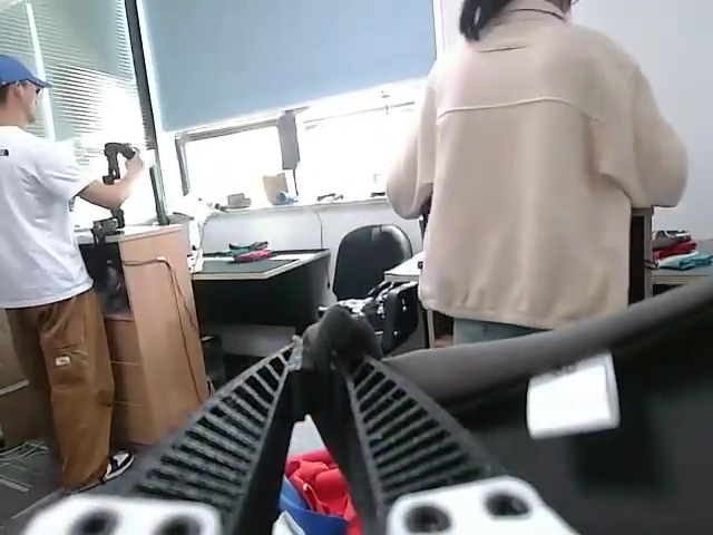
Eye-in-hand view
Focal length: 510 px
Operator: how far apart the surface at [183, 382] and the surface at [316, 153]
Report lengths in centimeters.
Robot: 130 centimeters
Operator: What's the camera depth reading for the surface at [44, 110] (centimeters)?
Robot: 253 centimeters
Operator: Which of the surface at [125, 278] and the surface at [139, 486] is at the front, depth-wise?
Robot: The surface at [139, 486]
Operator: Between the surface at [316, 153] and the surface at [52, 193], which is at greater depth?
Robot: The surface at [316, 153]
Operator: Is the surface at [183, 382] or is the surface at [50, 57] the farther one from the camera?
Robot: The surface at [50, 57]
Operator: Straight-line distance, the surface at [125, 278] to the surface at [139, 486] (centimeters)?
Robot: 193 centimeters
